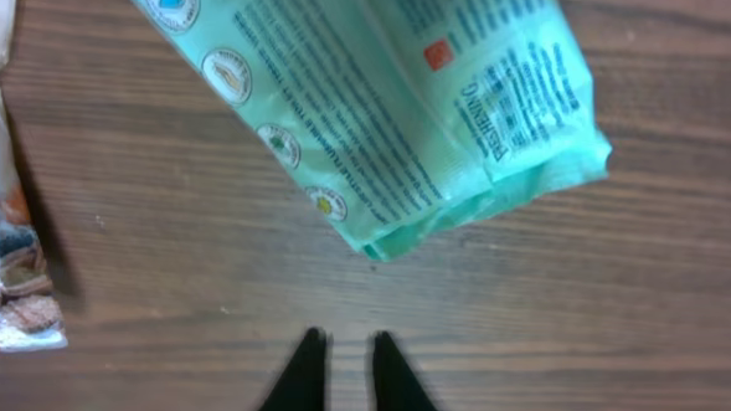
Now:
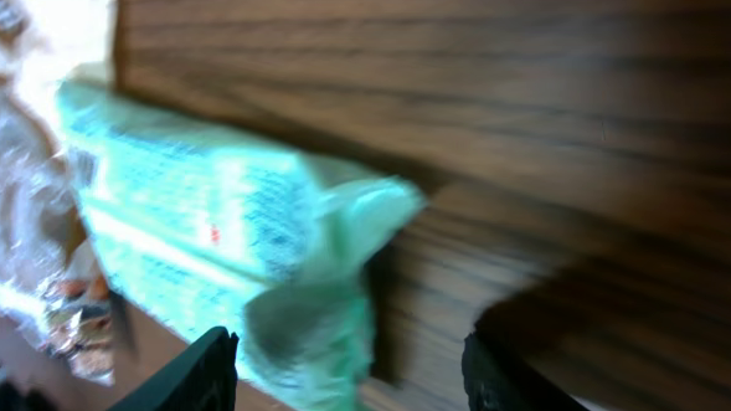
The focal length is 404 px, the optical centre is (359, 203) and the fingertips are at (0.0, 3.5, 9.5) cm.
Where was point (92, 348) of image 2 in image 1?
[23, 297]
